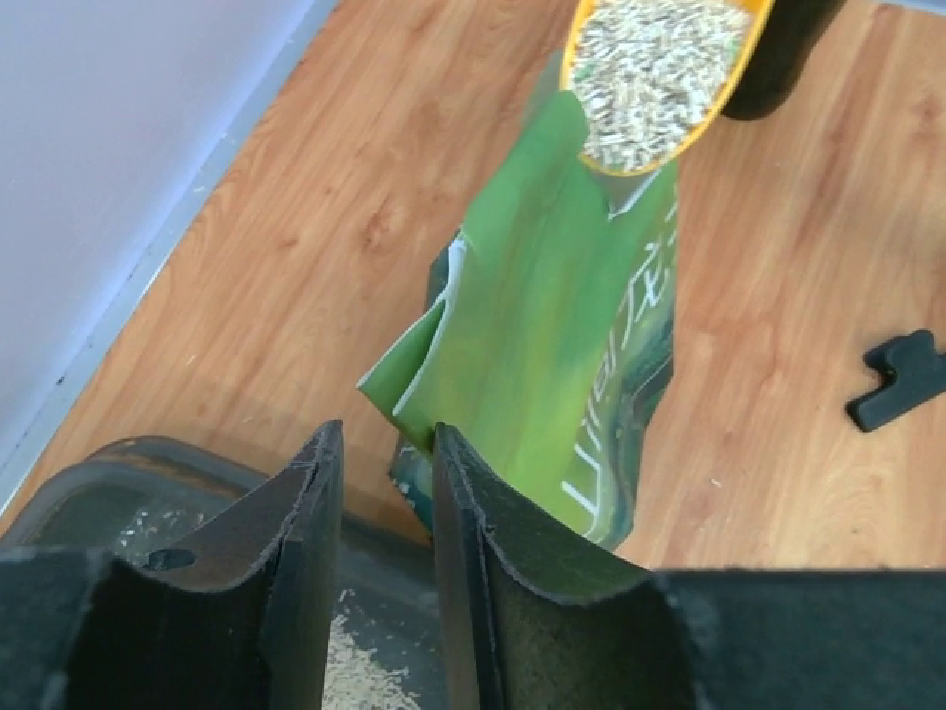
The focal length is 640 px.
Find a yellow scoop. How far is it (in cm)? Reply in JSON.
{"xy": [739, 65], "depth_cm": 20.5}
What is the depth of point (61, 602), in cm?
3.2
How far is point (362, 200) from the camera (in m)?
0.526
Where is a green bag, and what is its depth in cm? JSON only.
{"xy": [531, 361], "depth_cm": 20.0}
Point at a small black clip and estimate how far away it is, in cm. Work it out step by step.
Position in the image: (923, 373)
Edges: (897, 337), (929, 398)
Size in pixels = √((929 - 897)² + (398 - 337)²) = 69 px
Actual size ≈ 4.4 cm
Distance from the camera = focal length × actual size / size in pixels = 640 × 4.4 / 69 = 40.8 cm
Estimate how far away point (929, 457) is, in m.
0.403
